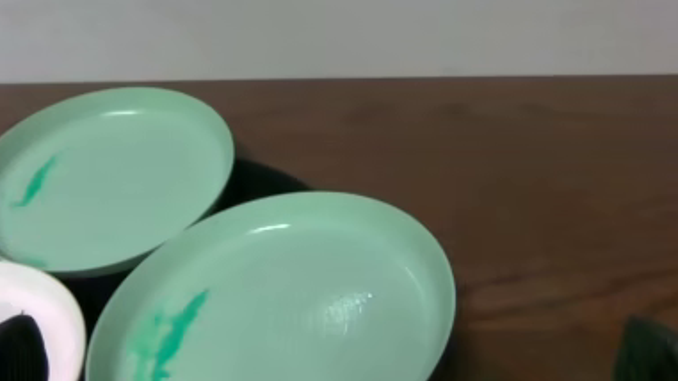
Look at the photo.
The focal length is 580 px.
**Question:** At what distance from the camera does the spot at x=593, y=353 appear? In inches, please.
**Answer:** 12.2 inches

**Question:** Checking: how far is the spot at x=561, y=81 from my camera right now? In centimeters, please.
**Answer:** 59.3 centimeters

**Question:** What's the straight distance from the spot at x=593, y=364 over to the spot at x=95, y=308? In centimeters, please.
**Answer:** 27.1 centimeters

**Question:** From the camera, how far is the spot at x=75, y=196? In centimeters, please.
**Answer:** 40.4 centimeters

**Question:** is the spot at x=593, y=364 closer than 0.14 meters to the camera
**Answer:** No

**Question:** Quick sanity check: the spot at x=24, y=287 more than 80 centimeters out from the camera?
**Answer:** No

